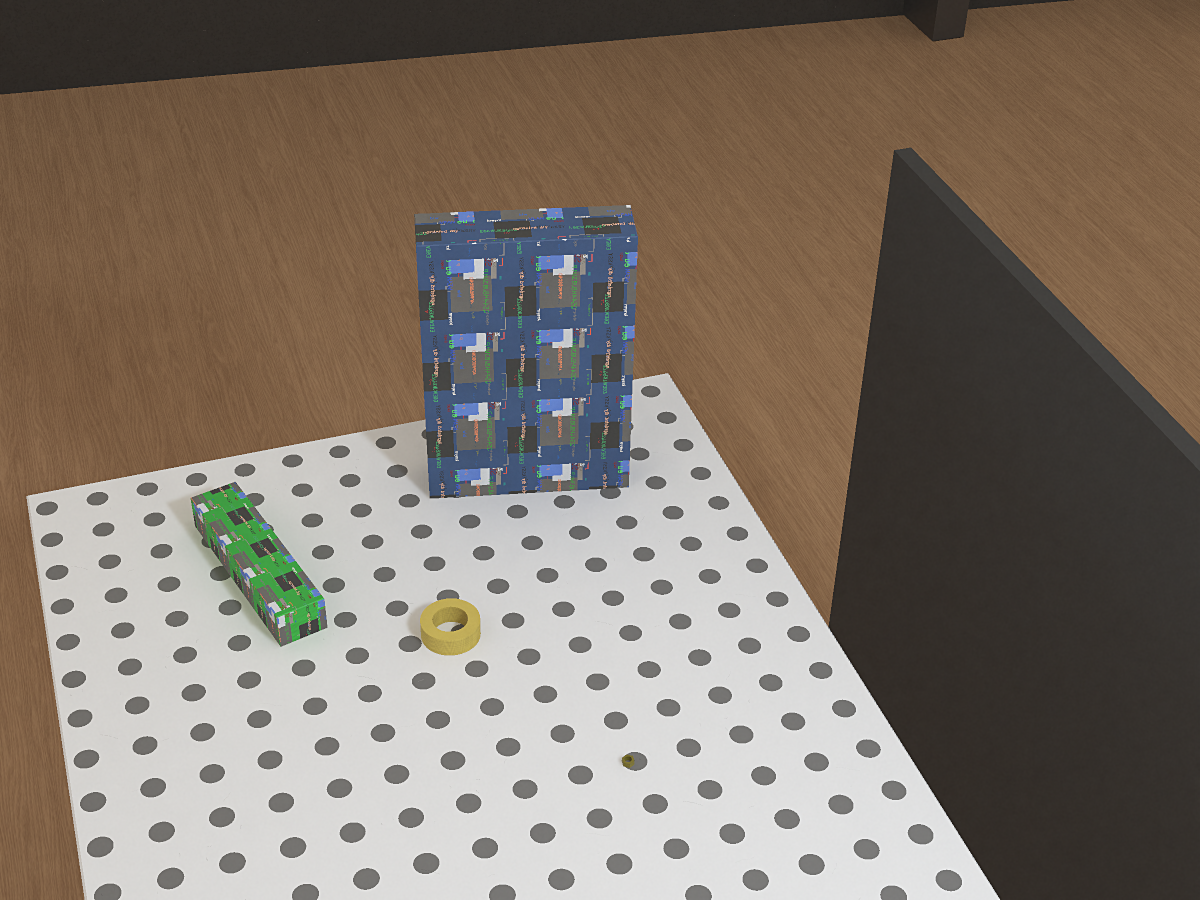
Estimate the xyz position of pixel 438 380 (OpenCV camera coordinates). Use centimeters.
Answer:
(-15.1, -6.5, 165.5)

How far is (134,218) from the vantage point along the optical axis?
338.8 cm

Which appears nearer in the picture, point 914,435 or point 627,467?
point 627,467

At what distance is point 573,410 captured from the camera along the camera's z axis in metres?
1.695

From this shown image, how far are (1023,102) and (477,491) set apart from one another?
245.4cm

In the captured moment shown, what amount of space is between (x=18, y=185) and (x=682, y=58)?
57.25 inches

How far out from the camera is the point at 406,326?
10.244 ft

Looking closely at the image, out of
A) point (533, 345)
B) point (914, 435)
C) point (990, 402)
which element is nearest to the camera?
point (533, 345)

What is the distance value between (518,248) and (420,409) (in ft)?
4.538

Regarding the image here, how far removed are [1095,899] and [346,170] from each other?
7.501 ft

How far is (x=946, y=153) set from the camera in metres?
3.644

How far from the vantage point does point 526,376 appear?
166.4cm

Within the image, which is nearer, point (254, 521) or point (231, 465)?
point (254, 521)

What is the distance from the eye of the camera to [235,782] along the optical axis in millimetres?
1459

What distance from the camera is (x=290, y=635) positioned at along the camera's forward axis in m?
1.579

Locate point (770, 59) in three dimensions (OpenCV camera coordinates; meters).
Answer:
(0.381, -0.873, 3.964)

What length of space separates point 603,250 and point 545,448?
22.9 centimetres

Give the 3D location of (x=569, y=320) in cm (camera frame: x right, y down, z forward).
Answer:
(-2.8, -11.9, 162.9)

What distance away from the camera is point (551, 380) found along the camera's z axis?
5.479ft

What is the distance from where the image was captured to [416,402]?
295.0 cm

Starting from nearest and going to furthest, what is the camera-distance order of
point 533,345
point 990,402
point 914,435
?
point 533,345
point 990,402
point 914,435

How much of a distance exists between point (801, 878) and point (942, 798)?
69.8cm
